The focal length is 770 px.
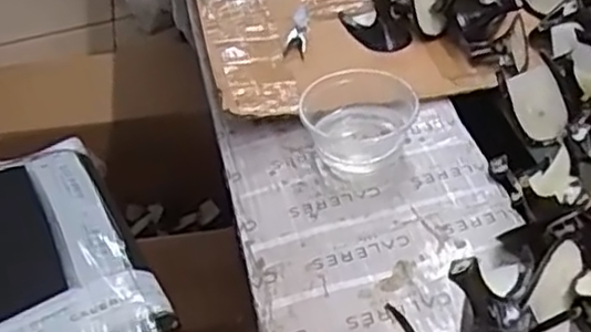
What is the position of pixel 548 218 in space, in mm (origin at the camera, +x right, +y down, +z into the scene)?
(161, 33, 486)

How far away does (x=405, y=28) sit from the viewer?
0.721 meters

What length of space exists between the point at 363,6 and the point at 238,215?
28.4 cm

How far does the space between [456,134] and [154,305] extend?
365 millimetres

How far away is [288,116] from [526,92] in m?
0.194

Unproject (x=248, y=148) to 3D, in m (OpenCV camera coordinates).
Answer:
(-0.038, -0.015, 0.634)

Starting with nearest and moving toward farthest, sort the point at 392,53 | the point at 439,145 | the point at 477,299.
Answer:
1. the point at 477,299
2. the point at 439,145
3. the point at 392,53

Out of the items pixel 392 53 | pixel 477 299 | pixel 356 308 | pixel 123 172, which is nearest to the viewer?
pixel 477 299

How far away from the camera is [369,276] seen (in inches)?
20.75

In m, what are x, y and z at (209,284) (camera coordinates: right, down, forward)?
(-0.135, 0.188, 1.245)

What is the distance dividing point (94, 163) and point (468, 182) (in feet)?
1.953

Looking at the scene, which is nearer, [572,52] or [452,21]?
[572,52]

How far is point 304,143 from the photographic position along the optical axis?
0.622 meters

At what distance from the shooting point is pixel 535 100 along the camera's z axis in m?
0.613

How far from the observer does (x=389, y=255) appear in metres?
0.537

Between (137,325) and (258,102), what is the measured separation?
283mm

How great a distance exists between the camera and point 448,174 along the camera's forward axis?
0.586 meters

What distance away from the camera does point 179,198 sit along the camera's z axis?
5.271 feet

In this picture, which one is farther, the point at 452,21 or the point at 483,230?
the point at 452,21

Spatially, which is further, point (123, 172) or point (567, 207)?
point (123, 172)

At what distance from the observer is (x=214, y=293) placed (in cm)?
124.8

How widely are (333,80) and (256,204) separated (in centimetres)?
11.6

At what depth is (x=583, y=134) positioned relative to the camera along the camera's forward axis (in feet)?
1.748
